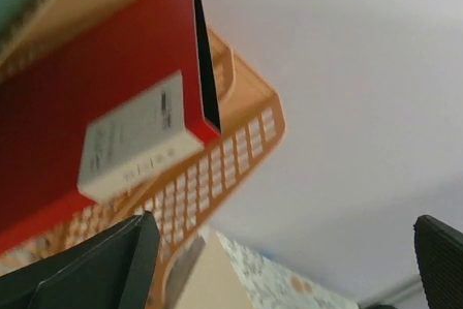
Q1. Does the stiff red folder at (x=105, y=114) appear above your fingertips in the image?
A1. yes

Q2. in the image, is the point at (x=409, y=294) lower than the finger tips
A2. yes

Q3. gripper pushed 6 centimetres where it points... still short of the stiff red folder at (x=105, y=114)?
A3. yes

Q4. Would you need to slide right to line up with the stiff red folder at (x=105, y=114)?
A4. no

